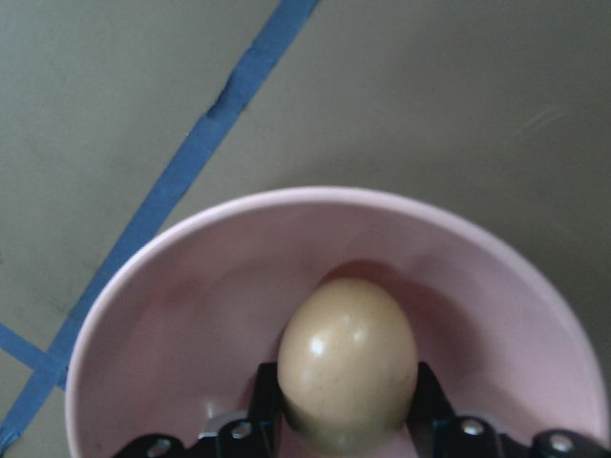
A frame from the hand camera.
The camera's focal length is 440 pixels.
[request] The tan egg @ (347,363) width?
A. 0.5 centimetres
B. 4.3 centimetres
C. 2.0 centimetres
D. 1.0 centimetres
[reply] B
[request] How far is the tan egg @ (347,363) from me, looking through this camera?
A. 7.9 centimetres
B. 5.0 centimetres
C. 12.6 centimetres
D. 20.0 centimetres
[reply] C
